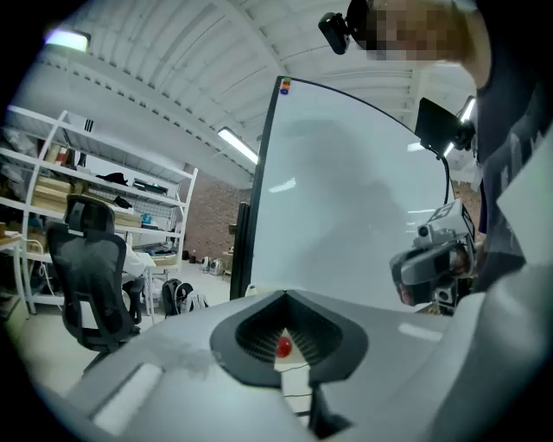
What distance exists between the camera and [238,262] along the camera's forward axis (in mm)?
253

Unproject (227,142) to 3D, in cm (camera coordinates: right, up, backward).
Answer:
(-100.4, 155.4, -214.3)

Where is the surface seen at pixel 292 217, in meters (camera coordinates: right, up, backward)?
(0.027, 0.014, -0.288)

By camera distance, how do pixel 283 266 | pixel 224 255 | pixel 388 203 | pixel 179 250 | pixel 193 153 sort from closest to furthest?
pixel 283 266 < pixel 388 203 < pixel 179 250 < pixel 193 153 < pixel 224 255

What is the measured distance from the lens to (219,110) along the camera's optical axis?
1478 mm

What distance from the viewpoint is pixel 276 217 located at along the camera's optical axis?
0.284 m

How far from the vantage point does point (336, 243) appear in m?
0.292

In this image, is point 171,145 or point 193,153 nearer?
point 171,145

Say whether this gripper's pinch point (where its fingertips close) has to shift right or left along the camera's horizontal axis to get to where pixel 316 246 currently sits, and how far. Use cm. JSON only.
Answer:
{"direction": "right", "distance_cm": 7.3}

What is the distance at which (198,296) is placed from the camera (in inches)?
49.37

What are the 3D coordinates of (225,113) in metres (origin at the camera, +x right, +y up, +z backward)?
(-0.827, 1.686, -1.538)

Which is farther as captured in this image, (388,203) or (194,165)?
(194,165)

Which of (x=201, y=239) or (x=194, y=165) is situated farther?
(x=201, y=239)

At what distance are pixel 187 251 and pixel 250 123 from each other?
4.442 meters

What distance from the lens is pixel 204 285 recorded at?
89.03 inches

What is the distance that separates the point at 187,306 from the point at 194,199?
4.237 m

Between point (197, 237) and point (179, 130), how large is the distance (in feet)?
10.653

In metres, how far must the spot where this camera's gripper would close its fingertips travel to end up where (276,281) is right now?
0.170

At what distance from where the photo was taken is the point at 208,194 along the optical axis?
402.5 cm

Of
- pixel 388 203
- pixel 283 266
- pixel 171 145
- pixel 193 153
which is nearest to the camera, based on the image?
pixel 283 266

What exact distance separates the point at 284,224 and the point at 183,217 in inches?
71.84

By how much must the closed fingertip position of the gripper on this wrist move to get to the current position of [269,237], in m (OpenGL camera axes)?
(-0.032, 0.024, -0.165)

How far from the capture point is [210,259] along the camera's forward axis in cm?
345.9

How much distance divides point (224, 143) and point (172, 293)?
254.9 centimetres

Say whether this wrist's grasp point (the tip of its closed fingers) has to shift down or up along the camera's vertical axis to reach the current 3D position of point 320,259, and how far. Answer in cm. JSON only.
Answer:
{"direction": "down", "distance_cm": 2.6}

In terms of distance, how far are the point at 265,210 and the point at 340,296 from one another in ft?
0.892

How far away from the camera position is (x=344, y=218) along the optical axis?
0.302 metres
